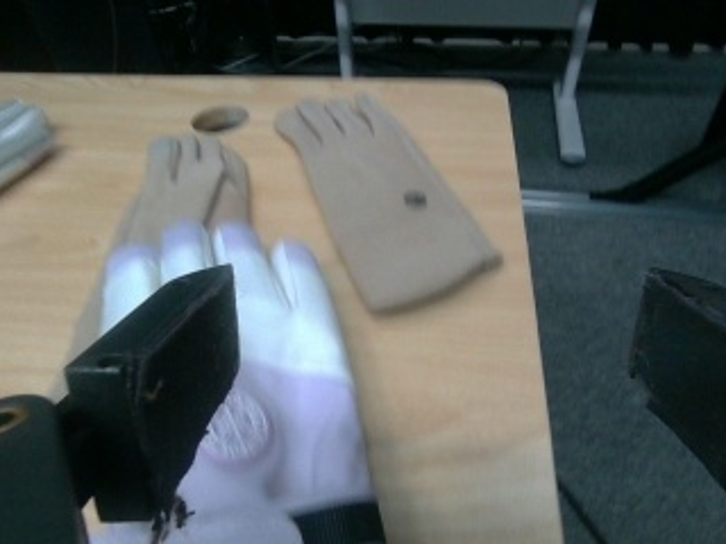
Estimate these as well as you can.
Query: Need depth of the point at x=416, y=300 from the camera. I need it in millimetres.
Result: 261 millimetres
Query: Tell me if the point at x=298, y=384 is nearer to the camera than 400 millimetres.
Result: Yes
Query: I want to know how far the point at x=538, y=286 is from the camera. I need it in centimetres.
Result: 107.1 centimetres
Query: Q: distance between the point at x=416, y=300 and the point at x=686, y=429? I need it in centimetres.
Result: 18.7 centimetres
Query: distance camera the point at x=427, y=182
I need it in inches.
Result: 12.9 inches
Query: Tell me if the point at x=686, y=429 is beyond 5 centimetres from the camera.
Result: Yes
